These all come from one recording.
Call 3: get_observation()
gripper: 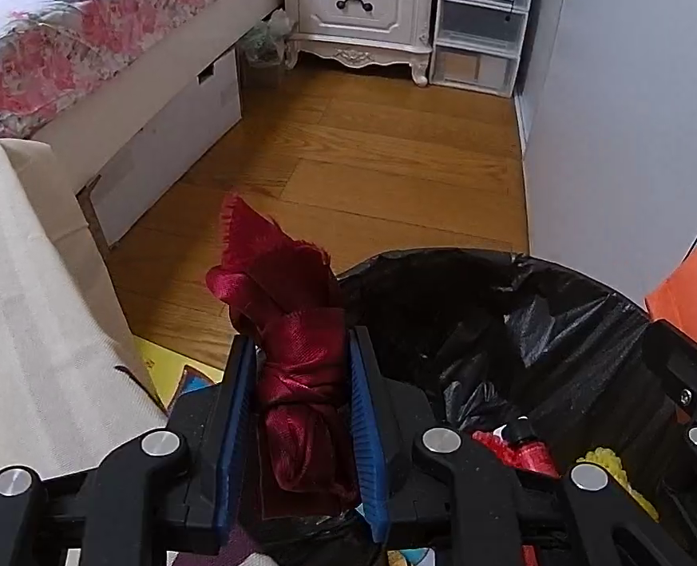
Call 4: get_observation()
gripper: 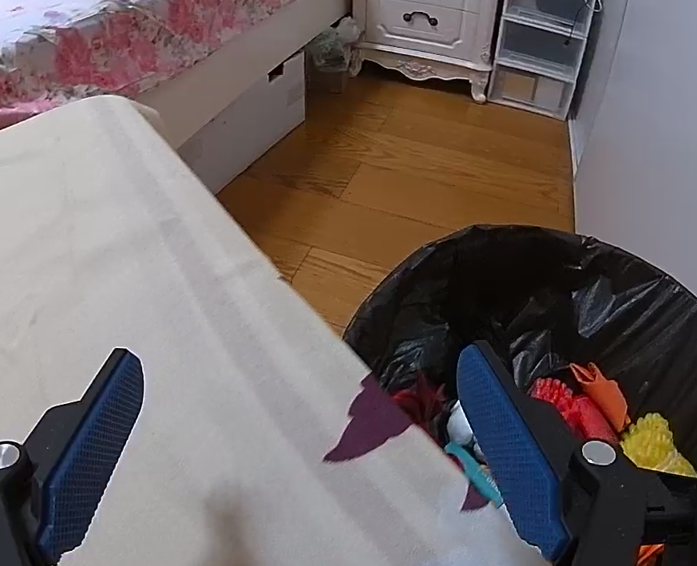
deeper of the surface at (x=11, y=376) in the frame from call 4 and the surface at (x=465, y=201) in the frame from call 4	The surface at (x=465, y=201) in the frame from call 4.
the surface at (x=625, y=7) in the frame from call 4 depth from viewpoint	97.0 centimetres.
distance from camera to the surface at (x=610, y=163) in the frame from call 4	99.5 centimetres.
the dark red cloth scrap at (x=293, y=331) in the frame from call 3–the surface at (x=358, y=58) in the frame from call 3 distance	170.6 centimetres.
